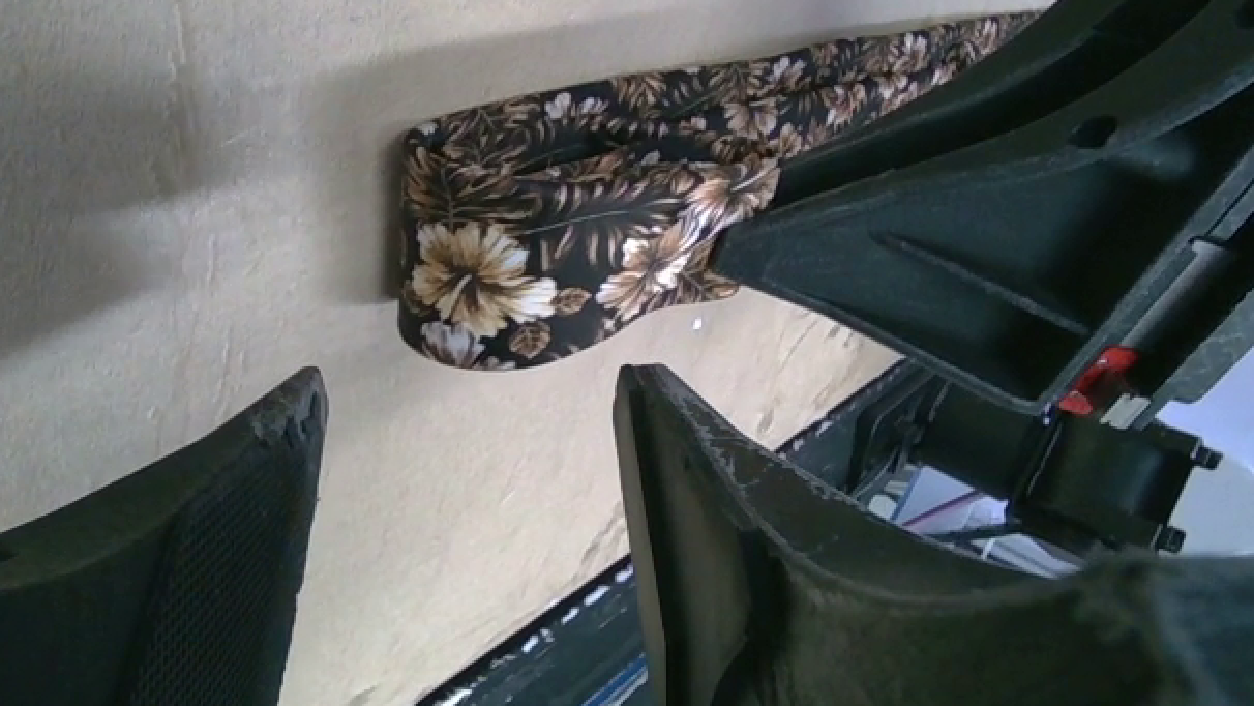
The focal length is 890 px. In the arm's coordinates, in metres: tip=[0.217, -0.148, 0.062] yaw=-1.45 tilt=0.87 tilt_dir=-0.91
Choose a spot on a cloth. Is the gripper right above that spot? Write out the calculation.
Cloth: at (578, 187)
Where the gripper would land: (303, 276)
Error right in the picture ≈ 0.042 m
Error up in the picture ≈ 0.019 m
Picture right, in the arm's axes = (cos(yaw), sin(yaw)) = (cos(-1.45), sin(-1.45)) = (0.121, -0.993)
Picture up, in the arm's axes = (-sin(yaw), cos(yaw)) = (0.993, 0.121)
Move = error right · picture right + error up · picture up = 0.042 · (0.121, -0.993) + 0.019 · (0.993, 0.121) = (0.024, -0.039) m
New position = tip + move = (0.217, -0.148) + (0.024, -0.039) = (0.241, -0.187) m
Distance to move = √(0.024² + (-0.039)²) = 0.046 m
Lined up (within 0.02 m)? 0.046 ≥ 0.02, so no
